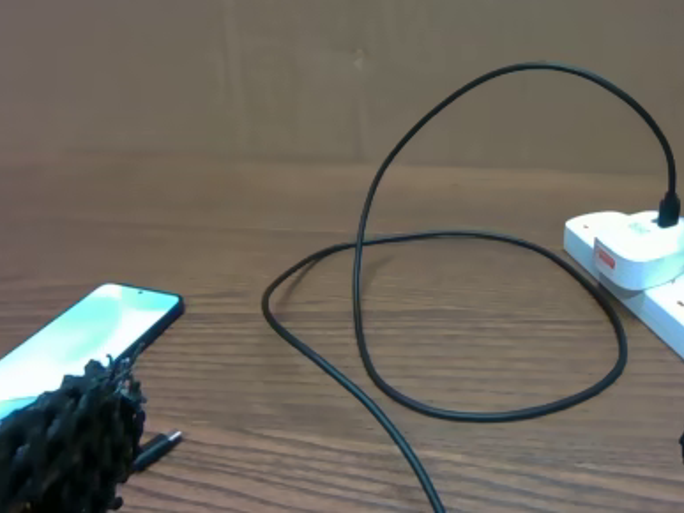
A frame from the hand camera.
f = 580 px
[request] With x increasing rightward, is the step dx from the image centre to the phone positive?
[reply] No.
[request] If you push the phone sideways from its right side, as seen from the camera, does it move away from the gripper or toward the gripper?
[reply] Away from the gripper.
